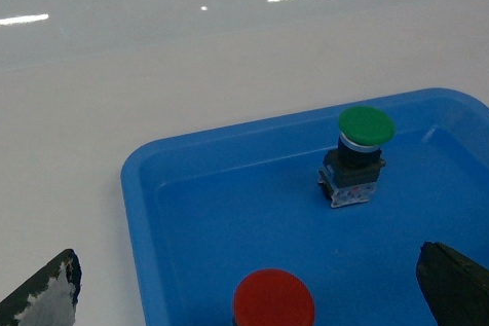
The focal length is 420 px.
Which word wrongly describes where the red button seen at <272, 301> is relative to the green button seen at <368, 127>, left or right? Answer: right
A stop to keep the green button seen at <368, 127> from being dragged toward the gripper should go on which side of the green button seen at <368, 127>, right or left, in the camera's view? Answer: left
With a gradient filter shading the lower part of the frame, which of the red button seen at <272, 301> or the green button seen at <368, 127> receives heavier shading? Answer: the red button
Pulled directly away from the camera, would the red button seen at <272, 301> lead the way ahead of the green button seen at <368, 127>? Answer: no
Suppose both were swapped for identical balls at the same spots. Which ball would appear tinier, the red button seen at <272, 301> or the green button seen at <368, 127>? Answer: the green button
Treated as a south-up map, would the red button seen at <272, 301> lie to the south of the green button seen at <368, 127>? Answer: no
